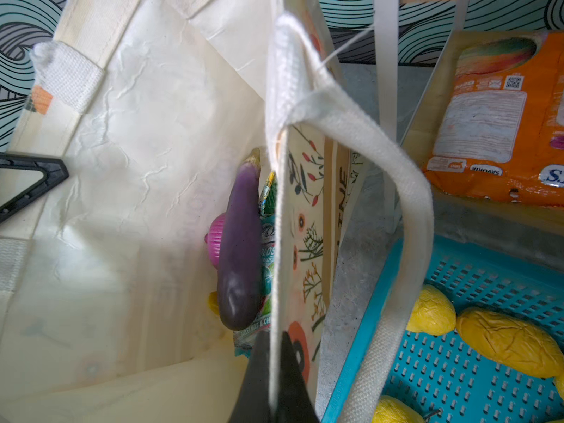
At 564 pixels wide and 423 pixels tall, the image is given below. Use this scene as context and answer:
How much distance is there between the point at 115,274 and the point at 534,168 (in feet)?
1.28

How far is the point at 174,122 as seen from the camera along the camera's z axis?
23.8 cm

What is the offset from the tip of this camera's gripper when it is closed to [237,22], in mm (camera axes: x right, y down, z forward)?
(-31, -194, 96)

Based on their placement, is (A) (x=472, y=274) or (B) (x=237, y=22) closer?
(B) (x=237, y=22)

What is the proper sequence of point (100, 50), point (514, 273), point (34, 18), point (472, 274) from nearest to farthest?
point (100, 50) < point (514, 273) < point (472, 274) < point (34, 18)

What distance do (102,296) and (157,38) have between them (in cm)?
23.6

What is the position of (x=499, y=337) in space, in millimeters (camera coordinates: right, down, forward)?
(227, 124, 260)

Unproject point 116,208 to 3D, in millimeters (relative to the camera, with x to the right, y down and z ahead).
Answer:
(-173, -3, 240)

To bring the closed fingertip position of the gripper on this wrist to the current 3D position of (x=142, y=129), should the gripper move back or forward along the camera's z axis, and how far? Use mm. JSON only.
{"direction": "forward", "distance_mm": 130}

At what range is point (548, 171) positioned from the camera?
19.1cm

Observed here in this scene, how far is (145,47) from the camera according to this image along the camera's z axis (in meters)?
0.19

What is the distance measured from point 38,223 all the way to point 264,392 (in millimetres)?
250

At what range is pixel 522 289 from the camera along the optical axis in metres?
0.25

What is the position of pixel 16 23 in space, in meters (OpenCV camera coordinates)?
(-0.452, -0.300, 0.381)

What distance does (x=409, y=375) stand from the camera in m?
0.31

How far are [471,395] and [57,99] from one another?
1.633 ft

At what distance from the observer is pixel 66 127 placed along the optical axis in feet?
0.61

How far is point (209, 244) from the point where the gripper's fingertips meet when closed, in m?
0.23

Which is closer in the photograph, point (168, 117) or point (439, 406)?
point (168, 117)

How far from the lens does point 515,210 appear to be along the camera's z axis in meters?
0.21

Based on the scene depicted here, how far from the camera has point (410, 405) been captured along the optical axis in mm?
304

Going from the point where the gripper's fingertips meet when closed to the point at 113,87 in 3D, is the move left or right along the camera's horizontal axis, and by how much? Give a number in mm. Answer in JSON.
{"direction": "left", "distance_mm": 136}

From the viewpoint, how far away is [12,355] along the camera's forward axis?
18.9 cm

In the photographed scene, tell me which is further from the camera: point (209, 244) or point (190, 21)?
point (209, 244)

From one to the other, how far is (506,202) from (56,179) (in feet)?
1.24

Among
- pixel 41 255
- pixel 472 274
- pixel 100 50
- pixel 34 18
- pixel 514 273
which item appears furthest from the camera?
pixel 34 18

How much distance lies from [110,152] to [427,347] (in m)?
0.42
